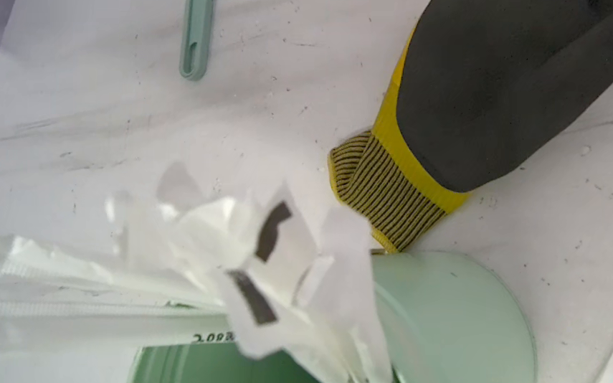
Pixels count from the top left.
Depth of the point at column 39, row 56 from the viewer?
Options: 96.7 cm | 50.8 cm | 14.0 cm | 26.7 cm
50.8 cm
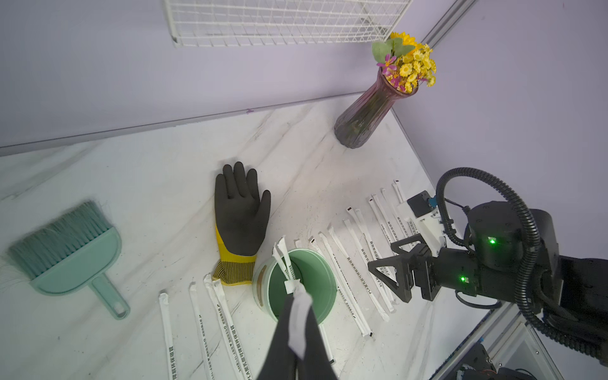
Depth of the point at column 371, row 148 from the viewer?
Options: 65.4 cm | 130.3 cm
65.4 cm
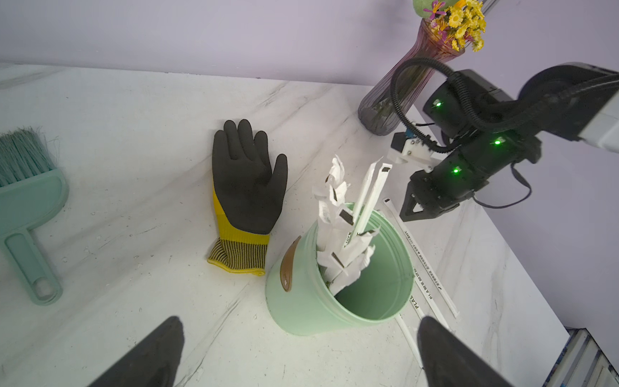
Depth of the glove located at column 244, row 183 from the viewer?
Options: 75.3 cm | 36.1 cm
36.1 cm
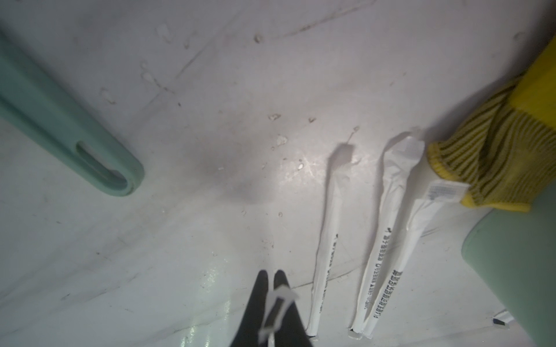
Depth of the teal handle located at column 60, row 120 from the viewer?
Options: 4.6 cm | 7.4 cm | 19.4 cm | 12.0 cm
7.4 cm
